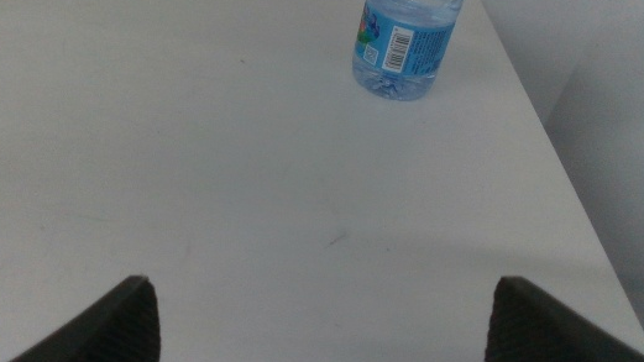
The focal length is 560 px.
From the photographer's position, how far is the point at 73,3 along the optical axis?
0.441m

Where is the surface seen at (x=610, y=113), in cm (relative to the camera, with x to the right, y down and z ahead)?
(30.2, -7.2, 60.8)

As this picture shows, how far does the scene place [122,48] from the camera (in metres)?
0.403

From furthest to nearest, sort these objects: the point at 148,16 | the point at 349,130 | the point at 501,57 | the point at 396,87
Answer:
the point at 501,57 > the point at 148,16 > the point at 396,87 > the point at 349,130

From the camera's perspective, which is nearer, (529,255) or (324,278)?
(324,278)

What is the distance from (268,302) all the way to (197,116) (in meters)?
0.150

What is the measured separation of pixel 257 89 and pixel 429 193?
143 mm

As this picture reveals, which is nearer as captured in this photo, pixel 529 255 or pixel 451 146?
pixel 529 255

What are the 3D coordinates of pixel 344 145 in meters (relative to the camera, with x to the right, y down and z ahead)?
(0.014, -0.023, 0.365)

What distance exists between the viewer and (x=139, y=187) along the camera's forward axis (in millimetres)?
299

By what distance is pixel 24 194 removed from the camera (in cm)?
27.8

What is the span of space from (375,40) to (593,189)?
35.3 centimetres

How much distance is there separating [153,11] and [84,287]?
286 millimetres

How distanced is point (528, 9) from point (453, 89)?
248 millimetres

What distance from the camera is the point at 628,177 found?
56.8cm

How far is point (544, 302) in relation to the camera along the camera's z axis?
0.338 feet

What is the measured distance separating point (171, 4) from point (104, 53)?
10.4cm

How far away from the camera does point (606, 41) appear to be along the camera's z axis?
625 mm

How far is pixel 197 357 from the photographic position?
9.07 inches

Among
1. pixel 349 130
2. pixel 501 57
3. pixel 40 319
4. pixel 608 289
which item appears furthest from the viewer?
pixel 501 57

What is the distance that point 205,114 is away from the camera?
36.2cm

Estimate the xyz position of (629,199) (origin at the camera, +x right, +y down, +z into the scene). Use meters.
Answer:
(0.297, 0.018, 0.562)

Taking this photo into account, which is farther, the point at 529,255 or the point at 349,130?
the point at 349,130
